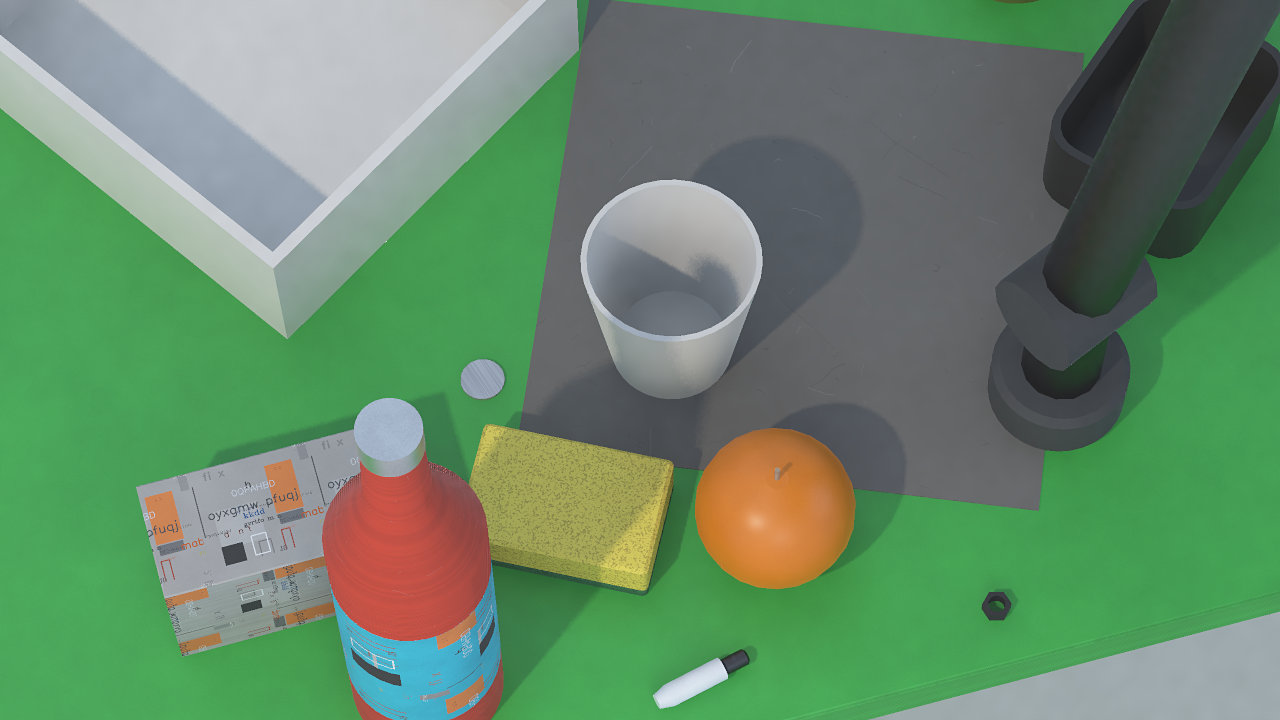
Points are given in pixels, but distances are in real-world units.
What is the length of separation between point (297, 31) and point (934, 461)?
0.422m

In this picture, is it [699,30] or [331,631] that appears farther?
[699,30]

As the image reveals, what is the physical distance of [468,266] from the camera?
81.12 inches

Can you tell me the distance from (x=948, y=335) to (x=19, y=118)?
50.8 centimetres

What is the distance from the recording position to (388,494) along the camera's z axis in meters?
1.714

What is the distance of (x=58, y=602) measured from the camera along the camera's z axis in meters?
1.979

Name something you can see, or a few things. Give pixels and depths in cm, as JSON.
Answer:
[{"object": "bottle", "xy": [412, 579], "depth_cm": 176.3}, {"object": "sponge", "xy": [572, 508], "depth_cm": 196.6}]

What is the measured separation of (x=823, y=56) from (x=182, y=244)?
0.359 metres

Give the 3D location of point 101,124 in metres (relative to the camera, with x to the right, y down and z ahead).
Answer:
(-0.276, -0.121, 2.006)

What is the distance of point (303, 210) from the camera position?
2072mm

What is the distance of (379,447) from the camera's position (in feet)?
5.527

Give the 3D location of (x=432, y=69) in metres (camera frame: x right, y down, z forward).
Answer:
(-0.112, -0.156, 2.109)

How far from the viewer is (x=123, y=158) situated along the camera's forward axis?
2.012 metres

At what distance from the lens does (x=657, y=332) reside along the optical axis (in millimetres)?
2037

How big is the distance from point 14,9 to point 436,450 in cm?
34.7

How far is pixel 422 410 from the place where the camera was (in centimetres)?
202.4
